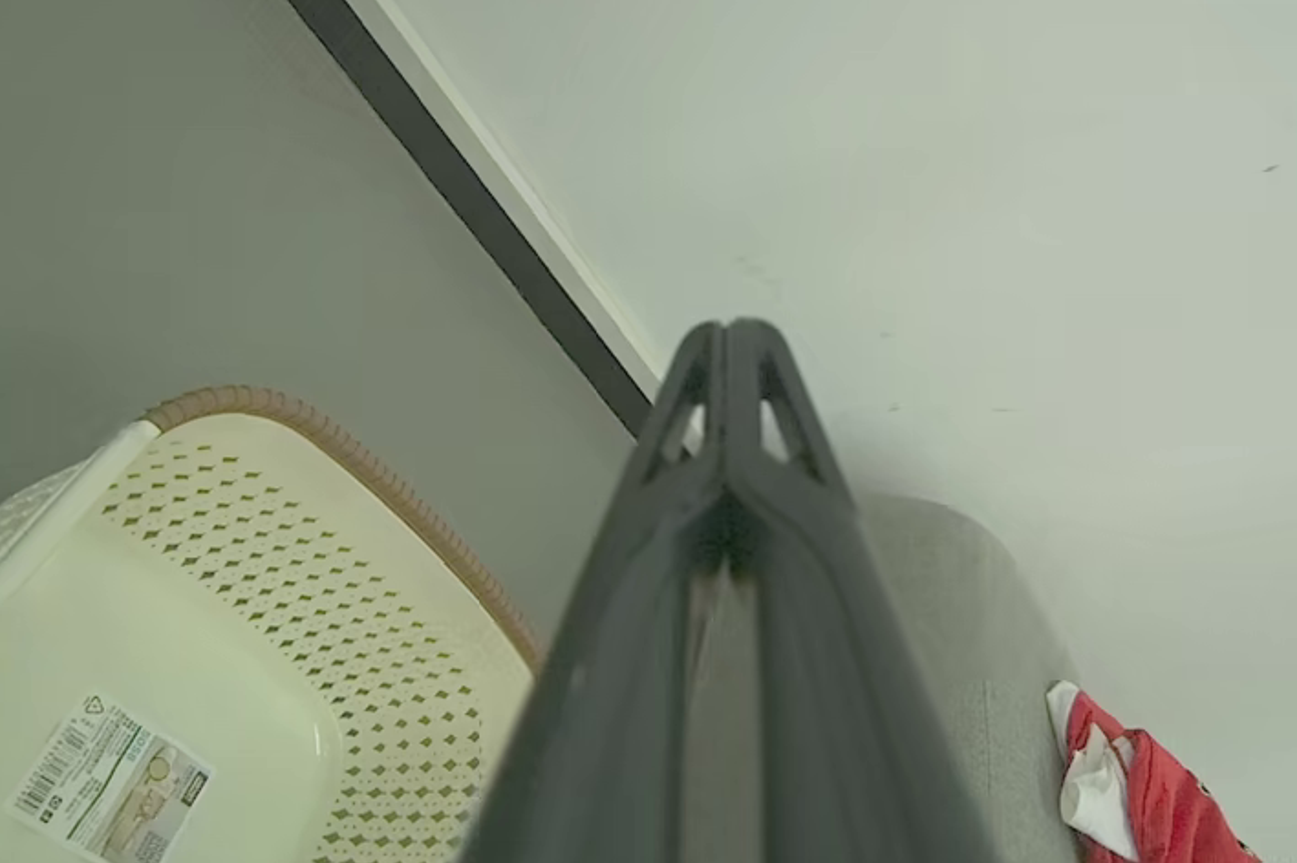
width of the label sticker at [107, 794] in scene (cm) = 7.8
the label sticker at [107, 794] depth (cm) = 41.6
